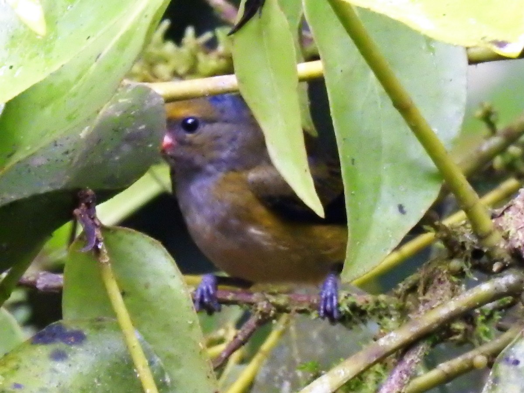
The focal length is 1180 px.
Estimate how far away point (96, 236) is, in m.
0.19
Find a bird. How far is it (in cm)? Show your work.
Pixel: (252, 202)
Endpoints: (168, 103), (338, 317)
Span in pixels = √((338 - 168)² + (317 - 103)²) = 273 px
Actual span ≈ 7.3 cm
Depth = focal length · actual span / span in pixels = 1180 · 7.3 / 273 = 31.6 cm
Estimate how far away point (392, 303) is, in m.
0.24
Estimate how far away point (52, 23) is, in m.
0.18
